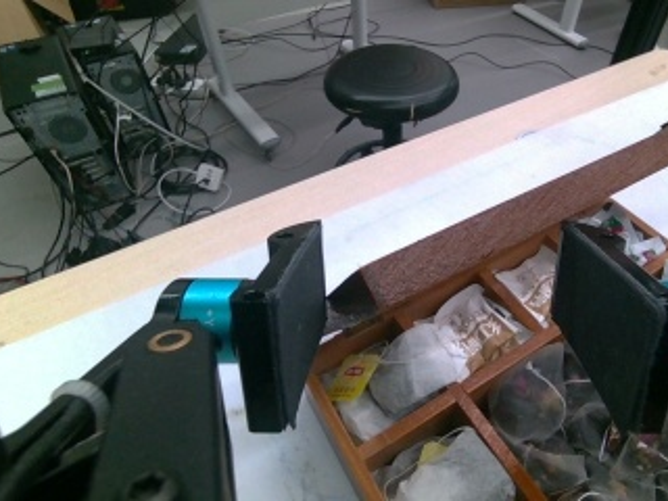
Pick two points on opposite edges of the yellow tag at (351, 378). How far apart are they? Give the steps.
Actual size ≈ 2.7 cm
Edge pixels: (340, 399), (365, 355)
Size in the image = √((365 − 340)² + (399 − 355)²) = 51 px
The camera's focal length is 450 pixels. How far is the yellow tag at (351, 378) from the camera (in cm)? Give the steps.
Distance from the camera = focal length × actual size ÷ size in the image = 450 × 2.7 ÷ 51 = 23.8 cm
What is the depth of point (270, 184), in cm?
144.9
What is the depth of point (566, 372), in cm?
25.3
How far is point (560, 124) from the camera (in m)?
0.499
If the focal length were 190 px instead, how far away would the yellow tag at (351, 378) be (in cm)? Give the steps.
Distance from the camera = focal length × actual size ÷ size in the image = 190 × 2.7 ÷ 51 = 10.1 cm
